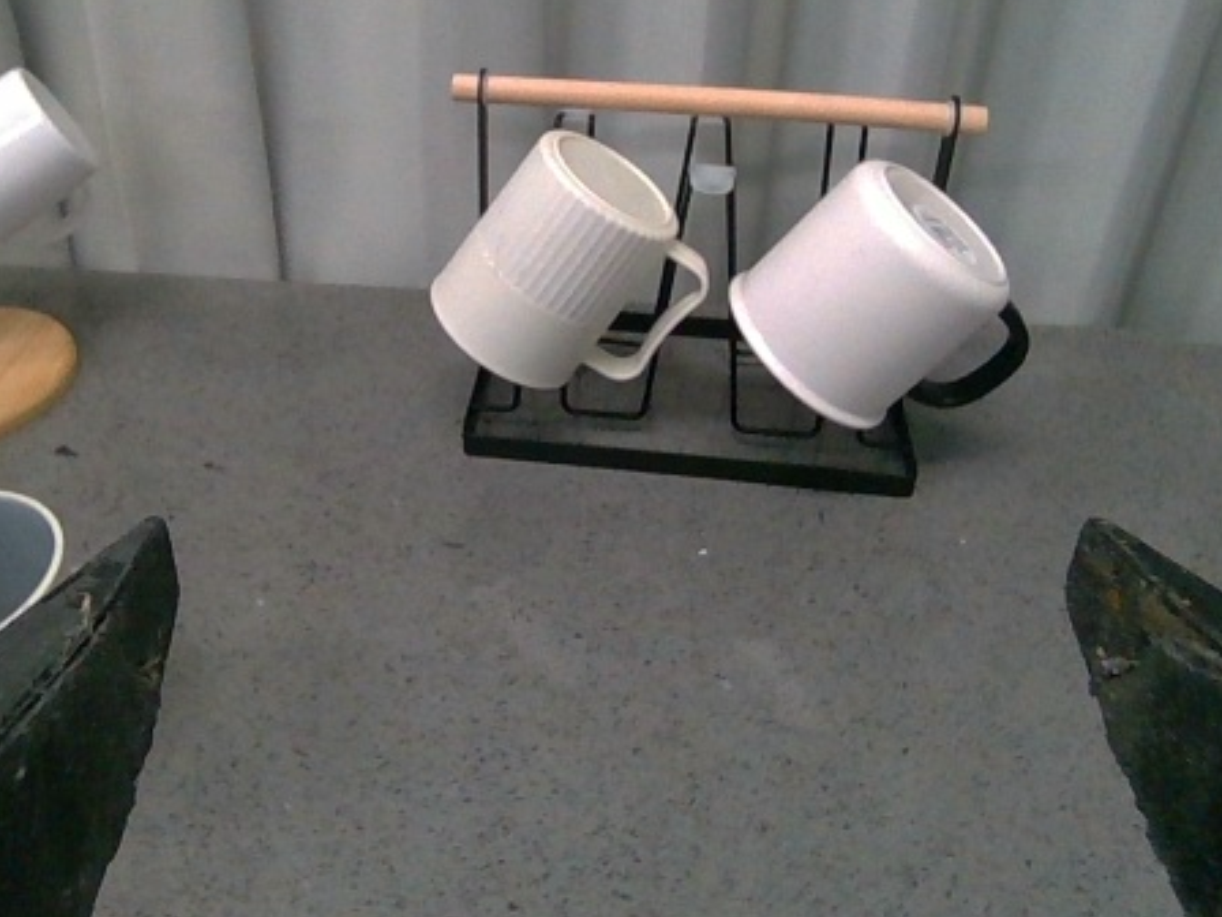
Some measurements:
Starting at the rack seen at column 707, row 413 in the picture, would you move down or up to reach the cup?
up
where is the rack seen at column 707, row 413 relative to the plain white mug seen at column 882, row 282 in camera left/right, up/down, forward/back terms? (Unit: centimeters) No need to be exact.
5 left, 7 down, 14 forward
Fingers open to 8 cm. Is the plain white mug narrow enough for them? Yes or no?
no
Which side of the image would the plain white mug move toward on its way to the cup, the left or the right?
left
